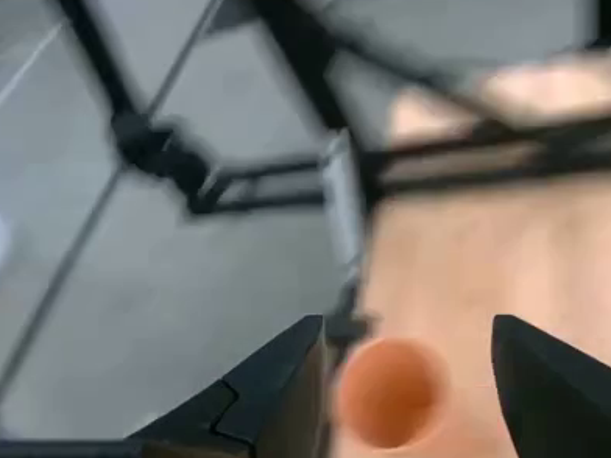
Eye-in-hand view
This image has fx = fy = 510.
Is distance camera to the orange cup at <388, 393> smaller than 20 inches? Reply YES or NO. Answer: YES
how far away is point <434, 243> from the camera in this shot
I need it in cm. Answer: 52.5 centimetres
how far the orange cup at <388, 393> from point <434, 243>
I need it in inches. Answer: 8.5 inches
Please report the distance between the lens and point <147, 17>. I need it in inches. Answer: 150.4 inches
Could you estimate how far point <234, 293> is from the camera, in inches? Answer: 68.6 inches
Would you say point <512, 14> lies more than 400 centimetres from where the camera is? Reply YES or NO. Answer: NO
